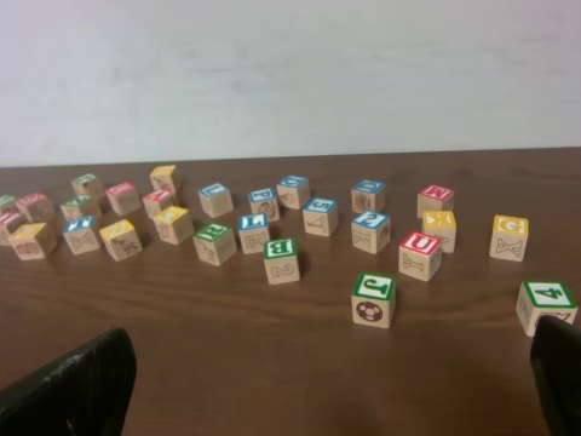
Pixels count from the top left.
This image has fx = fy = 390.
To centre the cube located at (418, 253) in the photo, should the camera be panned right or left?
=> right
If the goal is to get the block located at (547, 300) farther from the photo's vertical midline, should I tap its left or right side?
=> left
Would cropping away the left half of this picture keep the block located at (547, 300) in view?
=> yes
